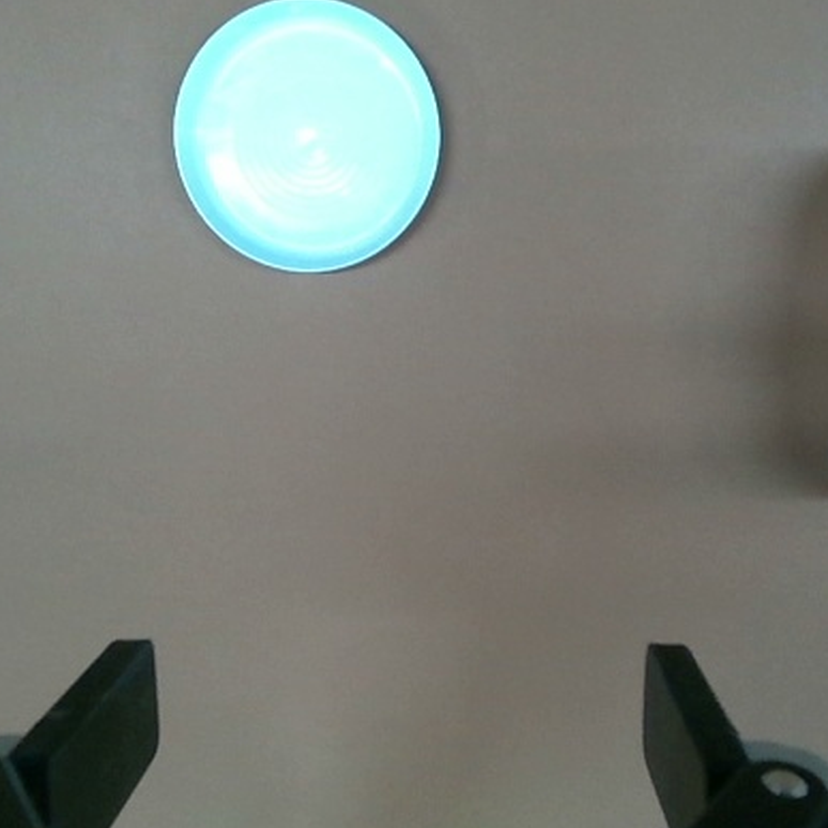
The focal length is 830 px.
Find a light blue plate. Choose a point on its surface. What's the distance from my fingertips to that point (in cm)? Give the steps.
Where the fingertips would meet: at (399, 690), depth ≈ 16.4 cm
Light blue plate: at (304, 112), depth ≈ 57.9 cm
Forward = object depth - fingertip depth = 57.9 - 16.4 = 41.5 cm
Right of the fingertips ≈ -9.2 cm
Down from the fingertips ≈ -24.7 cm
Total distance = √(forward² + right² + down²) = √(41.5² + (-9.2)² + (-24.7)²) = 49.2 cm
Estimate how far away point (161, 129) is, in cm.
58.9
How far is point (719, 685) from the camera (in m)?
0.650
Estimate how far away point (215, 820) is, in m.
0.678
